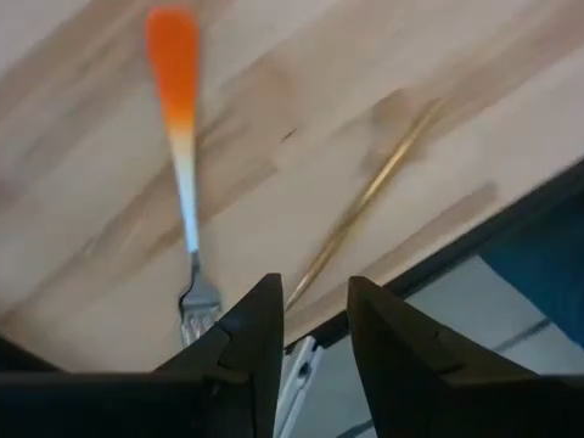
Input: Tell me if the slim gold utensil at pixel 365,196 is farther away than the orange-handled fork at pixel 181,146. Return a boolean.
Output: True
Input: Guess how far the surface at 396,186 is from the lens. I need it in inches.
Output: Roughly 8in from the viewpoint.
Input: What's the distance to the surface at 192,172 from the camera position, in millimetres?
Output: I'd say 163mm.
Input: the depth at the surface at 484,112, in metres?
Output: Its depth is about 0.18m.
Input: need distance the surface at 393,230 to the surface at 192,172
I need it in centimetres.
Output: It's about 11cm.
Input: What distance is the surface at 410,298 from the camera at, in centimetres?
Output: 24cm, roughly.
